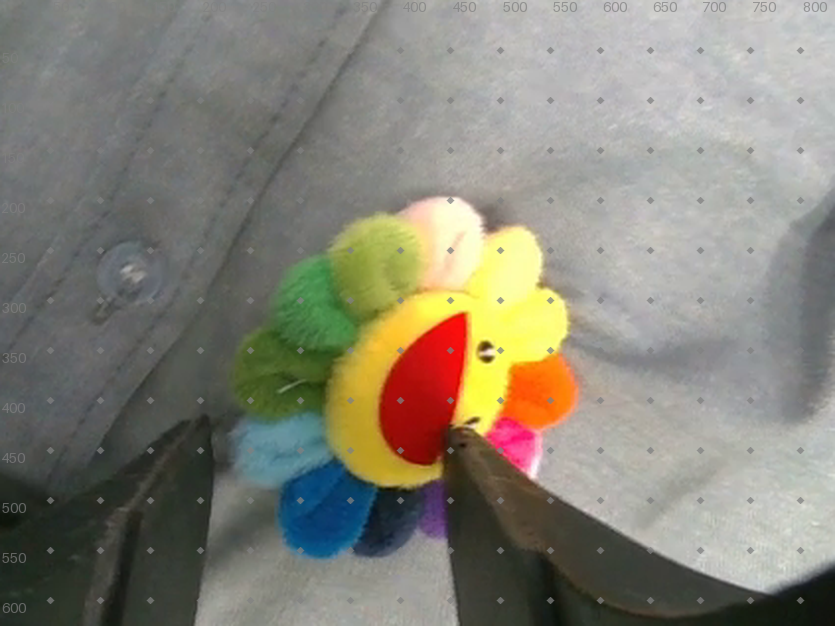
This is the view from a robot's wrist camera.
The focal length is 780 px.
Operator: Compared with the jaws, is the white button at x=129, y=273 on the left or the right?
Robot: left
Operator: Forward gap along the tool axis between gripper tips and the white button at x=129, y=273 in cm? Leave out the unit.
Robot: 2.2
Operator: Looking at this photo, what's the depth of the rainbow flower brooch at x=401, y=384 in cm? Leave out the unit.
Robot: 13.3
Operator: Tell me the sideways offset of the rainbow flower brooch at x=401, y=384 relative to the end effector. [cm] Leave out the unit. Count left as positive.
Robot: -1.3
